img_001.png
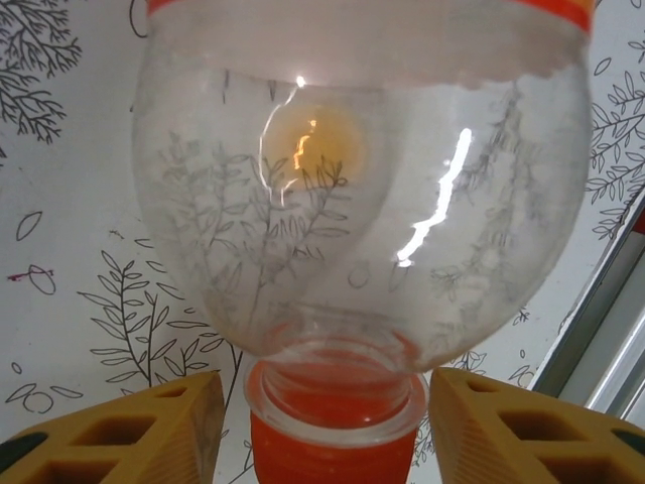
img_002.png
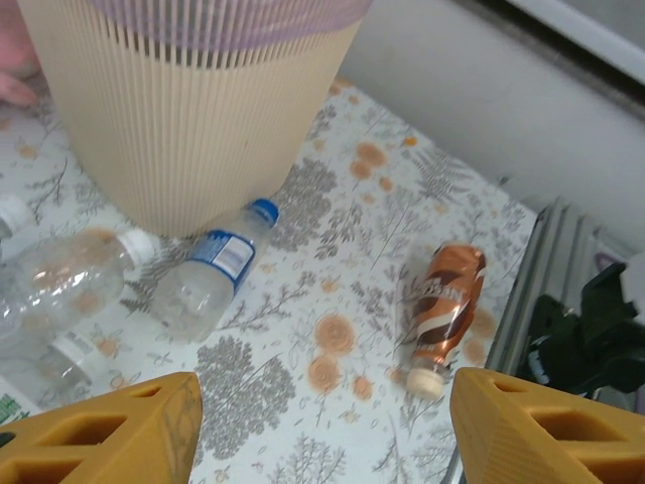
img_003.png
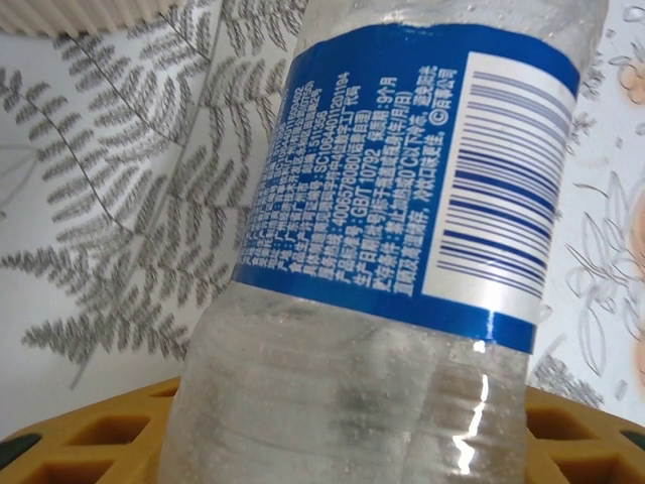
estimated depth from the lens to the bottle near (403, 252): 5 cm
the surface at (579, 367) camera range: 12 cm
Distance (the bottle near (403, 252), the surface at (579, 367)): 10 cm
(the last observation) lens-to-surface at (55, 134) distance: 10 cm
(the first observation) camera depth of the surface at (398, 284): 10 cm
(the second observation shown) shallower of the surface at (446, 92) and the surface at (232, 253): The surface at (232, 253)
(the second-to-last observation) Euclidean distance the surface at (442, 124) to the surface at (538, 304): 40 cm
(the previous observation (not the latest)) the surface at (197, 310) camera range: 31 cm
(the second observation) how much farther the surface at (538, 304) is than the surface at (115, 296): 16 cm
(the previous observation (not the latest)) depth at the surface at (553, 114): 64 cm
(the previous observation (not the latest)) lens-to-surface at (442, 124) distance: 75 cm
